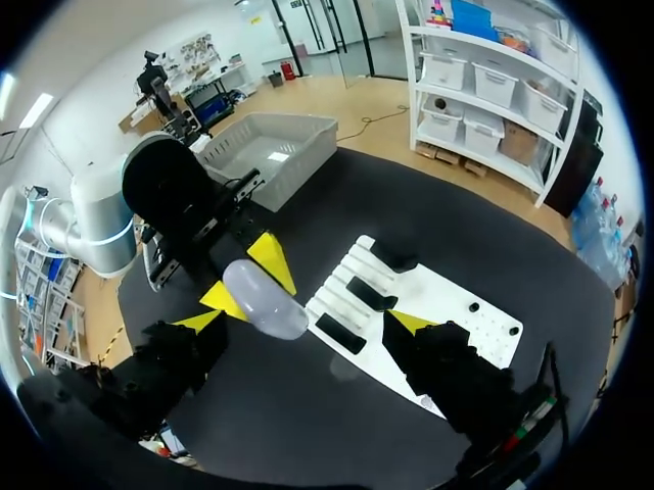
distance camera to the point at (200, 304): 329 millimeters.
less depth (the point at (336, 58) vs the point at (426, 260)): The point at (426, 260).
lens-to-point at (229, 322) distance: 301 millimeters.
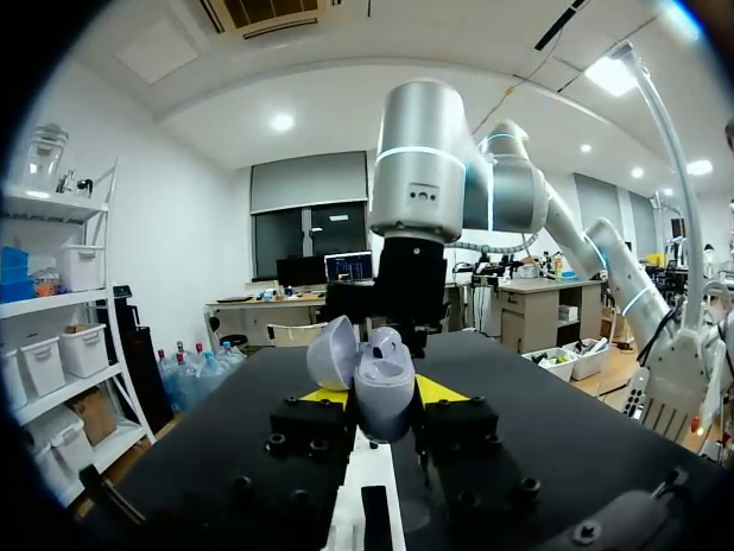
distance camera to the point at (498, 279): 1919 millimeters.
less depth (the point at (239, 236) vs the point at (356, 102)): The point at (356, 102).
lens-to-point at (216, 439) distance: 254 millimeters.
